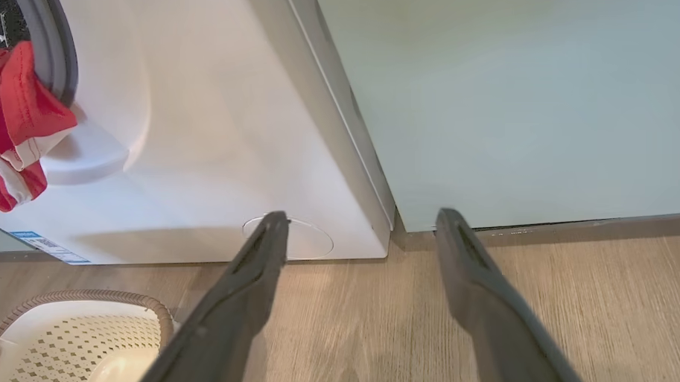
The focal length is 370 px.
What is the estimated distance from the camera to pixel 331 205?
373mm

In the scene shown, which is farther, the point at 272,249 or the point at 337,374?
the point at 337,374

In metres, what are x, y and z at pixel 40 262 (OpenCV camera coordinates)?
(-0.579, 0.139, 0.722)

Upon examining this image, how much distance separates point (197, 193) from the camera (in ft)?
1.278

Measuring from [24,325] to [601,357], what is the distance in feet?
2.181

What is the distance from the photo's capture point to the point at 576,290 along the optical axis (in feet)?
1.297

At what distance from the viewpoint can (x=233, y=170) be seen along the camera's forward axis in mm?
344

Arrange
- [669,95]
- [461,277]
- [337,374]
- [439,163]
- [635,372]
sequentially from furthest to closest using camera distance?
[337,374]
[635,372]
[439,163]
[669,95]
[461,277]

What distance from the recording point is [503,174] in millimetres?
301

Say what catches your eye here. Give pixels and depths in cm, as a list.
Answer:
- basket [69, 354]: 51.3 cm
- grey gasket [51, 42]: 26.8 cm
- washing machine [194, 79]: 25.5 cm
- pale green cabinet [553, 42]: 19.6 cm

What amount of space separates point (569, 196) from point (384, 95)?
202 millimetres

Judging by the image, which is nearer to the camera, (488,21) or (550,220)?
(488,21)

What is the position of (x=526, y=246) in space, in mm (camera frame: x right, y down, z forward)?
(232, 70, 440)

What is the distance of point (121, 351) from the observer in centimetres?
54.2

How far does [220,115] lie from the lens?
0.927ft

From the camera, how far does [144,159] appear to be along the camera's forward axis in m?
0.349

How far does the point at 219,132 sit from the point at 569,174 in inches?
11.50
